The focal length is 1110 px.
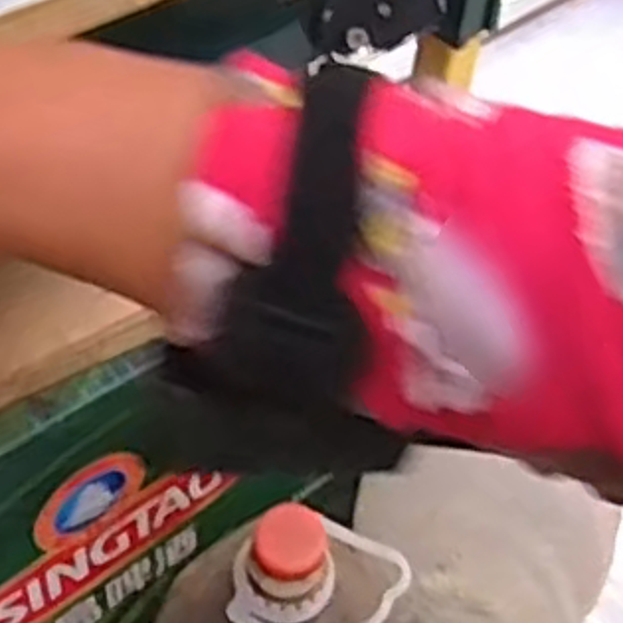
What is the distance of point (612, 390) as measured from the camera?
0.753ft

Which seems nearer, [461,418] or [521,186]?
[521,186]

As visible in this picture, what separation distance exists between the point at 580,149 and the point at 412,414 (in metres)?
0.070

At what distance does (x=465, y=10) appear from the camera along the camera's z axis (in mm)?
492

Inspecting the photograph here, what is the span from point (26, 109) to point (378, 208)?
76 millimetres

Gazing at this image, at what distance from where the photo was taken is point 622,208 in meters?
0.228

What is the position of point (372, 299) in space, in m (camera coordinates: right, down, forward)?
(0.013, -0.002, 0.230)

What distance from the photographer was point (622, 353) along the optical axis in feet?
0.737

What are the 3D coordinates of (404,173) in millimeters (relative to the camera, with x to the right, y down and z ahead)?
(19, -28, 228)

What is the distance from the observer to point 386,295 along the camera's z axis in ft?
0.752

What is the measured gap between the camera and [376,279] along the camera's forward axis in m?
0.228

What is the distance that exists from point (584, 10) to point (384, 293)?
1230 millimetres

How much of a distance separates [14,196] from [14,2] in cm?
12.0

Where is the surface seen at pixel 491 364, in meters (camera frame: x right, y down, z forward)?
(0.038, 0.011, 0.237)

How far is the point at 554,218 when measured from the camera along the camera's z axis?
225mm

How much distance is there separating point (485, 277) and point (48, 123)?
9.6cm

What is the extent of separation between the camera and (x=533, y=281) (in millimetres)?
222

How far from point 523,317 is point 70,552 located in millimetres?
389

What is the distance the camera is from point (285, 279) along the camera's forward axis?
0.237 meters
